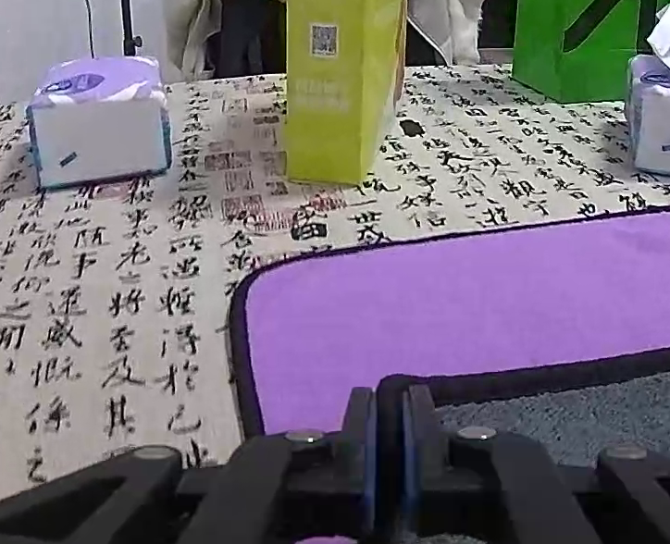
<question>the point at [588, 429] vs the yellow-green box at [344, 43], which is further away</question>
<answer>The yellow-green box at [344, 43]</answer>
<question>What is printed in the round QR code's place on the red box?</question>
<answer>The box with the QR code is yellow-green, not red, and the code is square.</answer>
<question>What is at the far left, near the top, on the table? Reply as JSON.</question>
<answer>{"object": "pack of tissues"}</answer>
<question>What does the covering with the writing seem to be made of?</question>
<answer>It seems to be made of woven fabric.</answer>
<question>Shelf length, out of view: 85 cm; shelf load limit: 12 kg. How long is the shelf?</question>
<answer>The shelf is 85 cm long.</answer>
